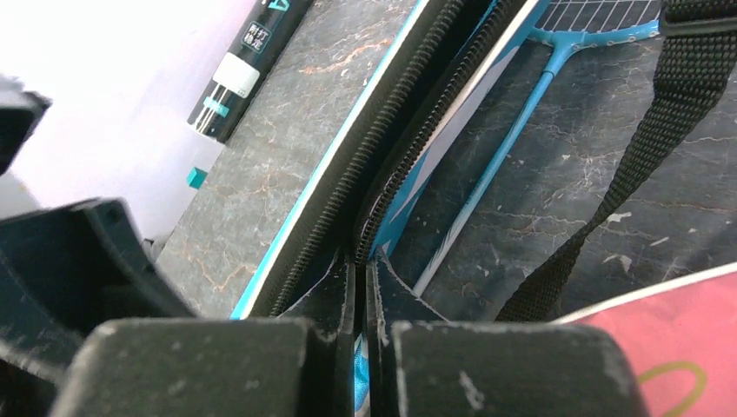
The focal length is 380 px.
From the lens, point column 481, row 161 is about 260 millimeters away.
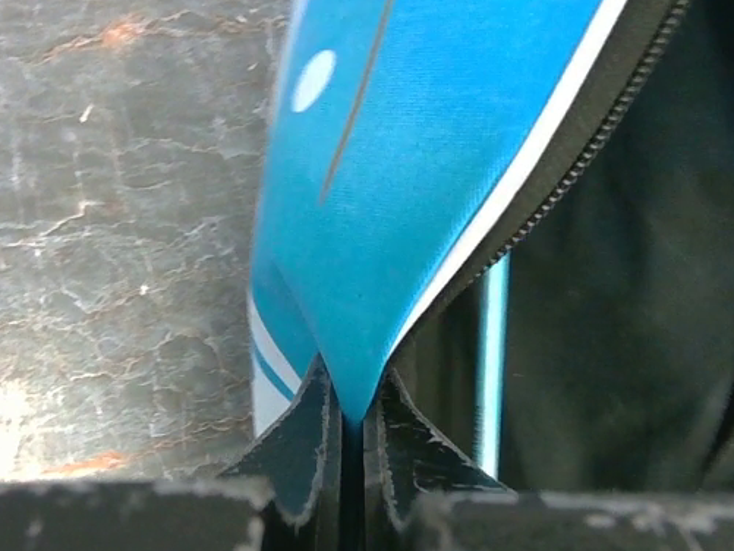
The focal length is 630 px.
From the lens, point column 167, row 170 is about 254 millimeters away.
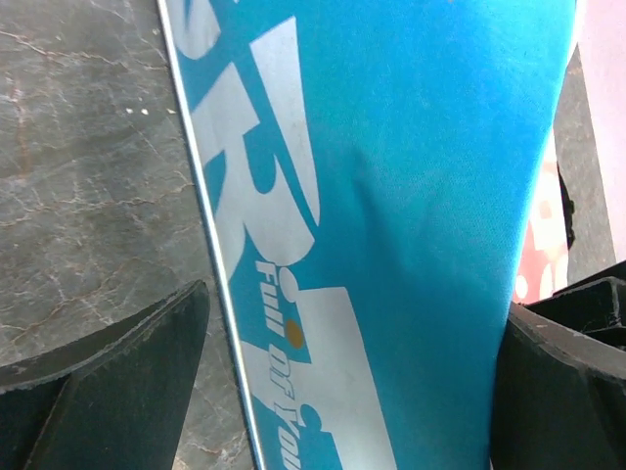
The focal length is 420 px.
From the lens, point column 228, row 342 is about 230 millimeters away.
